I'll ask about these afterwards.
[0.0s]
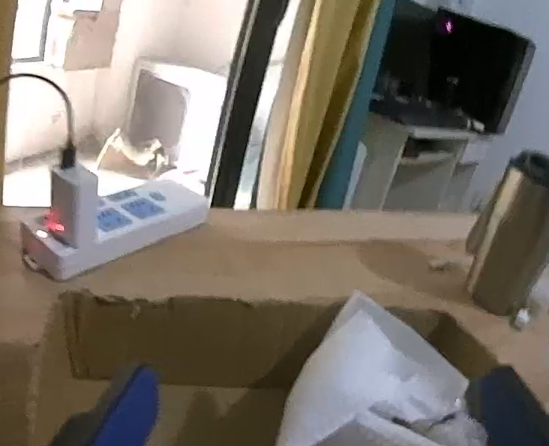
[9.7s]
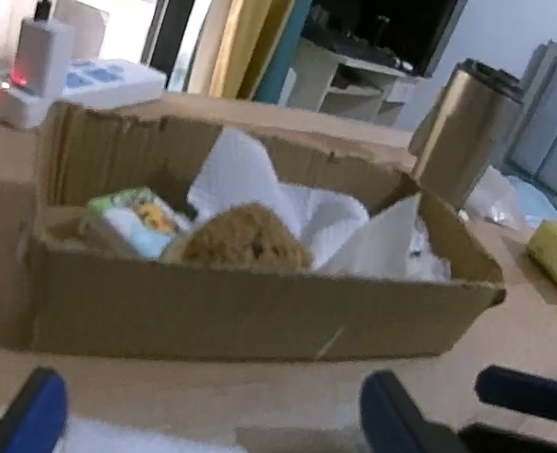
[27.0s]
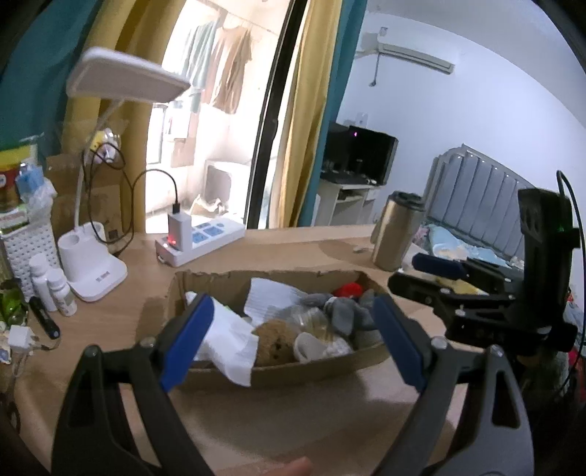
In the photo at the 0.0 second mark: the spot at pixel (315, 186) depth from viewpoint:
118.3cm.
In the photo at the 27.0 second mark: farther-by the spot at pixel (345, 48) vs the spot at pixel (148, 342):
116.3cm.
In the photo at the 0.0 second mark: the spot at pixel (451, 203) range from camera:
183.2cm.
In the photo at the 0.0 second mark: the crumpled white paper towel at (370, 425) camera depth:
18.3cm.
